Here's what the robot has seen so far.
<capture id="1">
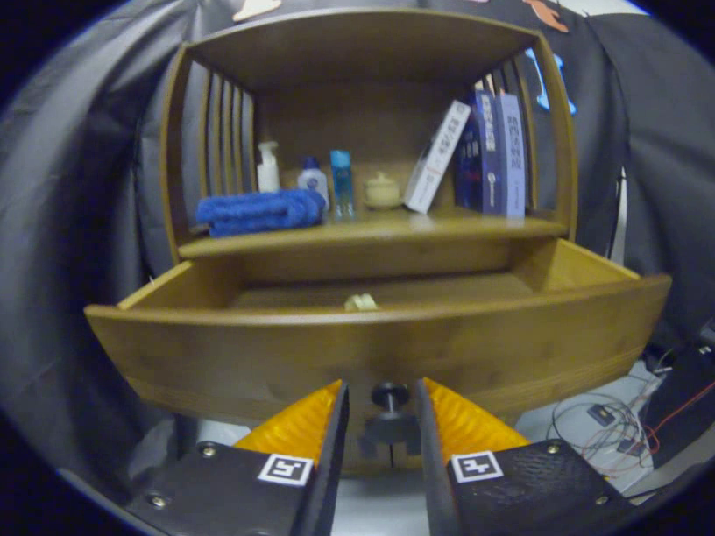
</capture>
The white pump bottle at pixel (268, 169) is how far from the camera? 555 millimetres
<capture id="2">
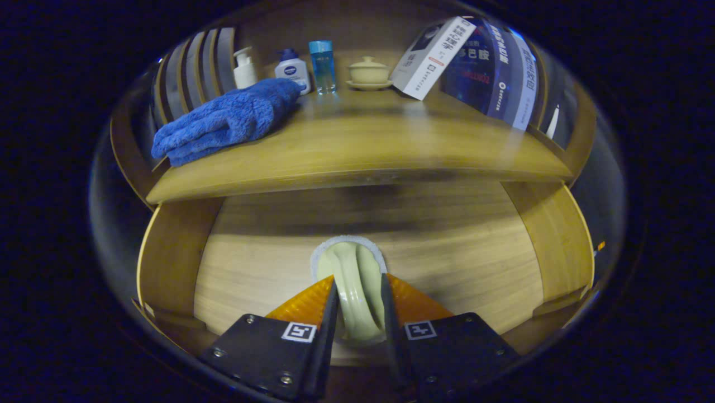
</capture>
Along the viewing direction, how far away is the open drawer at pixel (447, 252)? 181 millimetres
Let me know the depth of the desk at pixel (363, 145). 123 millimetres
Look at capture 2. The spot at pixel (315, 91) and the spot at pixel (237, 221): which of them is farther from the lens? the spot at pixel (315, 91)
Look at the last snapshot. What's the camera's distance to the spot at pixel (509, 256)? 167 millimetres
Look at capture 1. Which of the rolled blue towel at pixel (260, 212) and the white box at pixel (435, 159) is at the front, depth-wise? the rolled blue towel
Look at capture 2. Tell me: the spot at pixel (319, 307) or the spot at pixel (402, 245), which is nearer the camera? the spot at pixel (319, 307)
